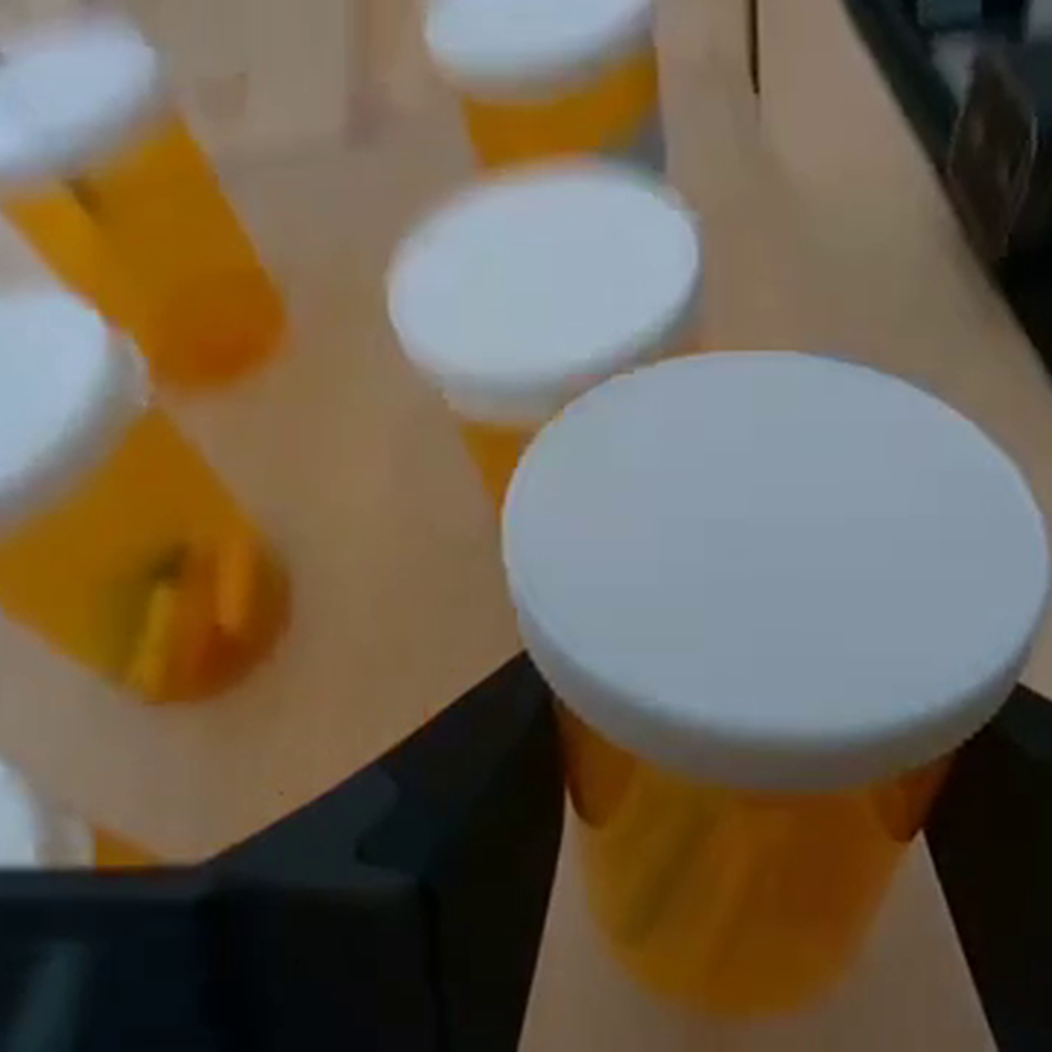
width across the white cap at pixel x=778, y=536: 4.4 centimeters
